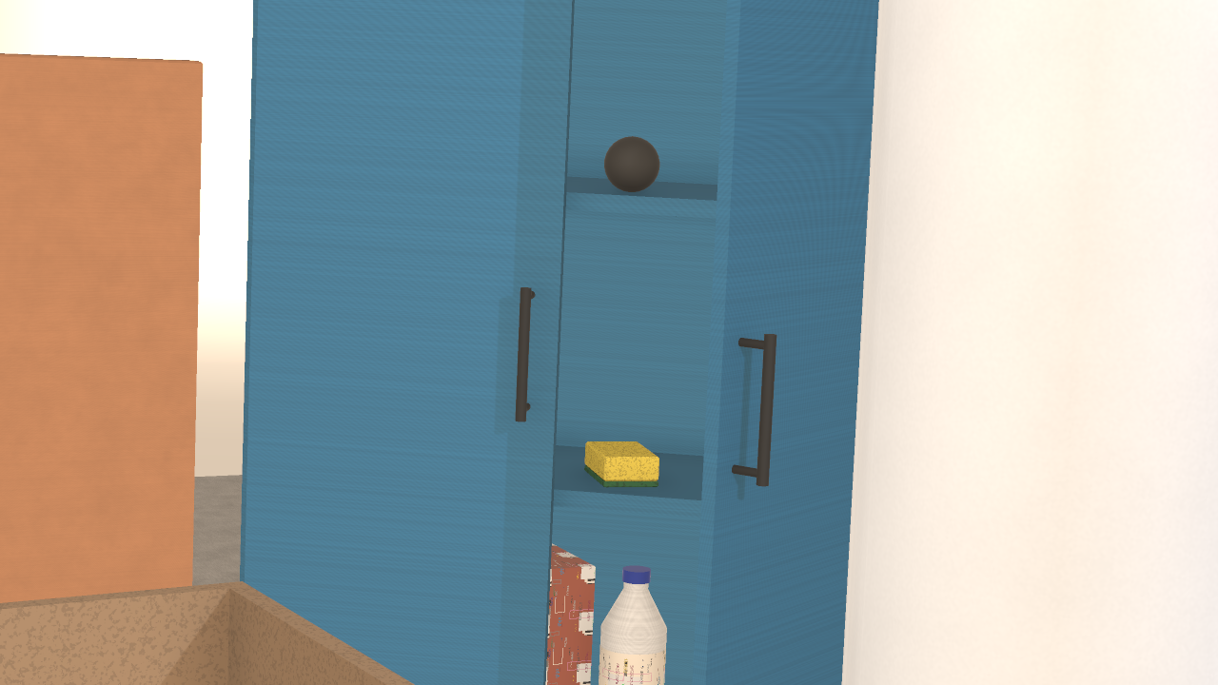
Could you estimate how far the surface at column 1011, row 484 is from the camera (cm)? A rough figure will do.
about 35 cm
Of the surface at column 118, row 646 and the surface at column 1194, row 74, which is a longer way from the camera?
the surface at column 118, row 646
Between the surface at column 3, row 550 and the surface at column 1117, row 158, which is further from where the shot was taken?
the surface at column 3, row 550
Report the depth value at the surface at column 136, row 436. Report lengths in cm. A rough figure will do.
about 402 cm
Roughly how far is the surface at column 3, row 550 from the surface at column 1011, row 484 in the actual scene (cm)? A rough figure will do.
about 378 cm
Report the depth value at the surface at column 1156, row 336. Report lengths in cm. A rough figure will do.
about 35 cm
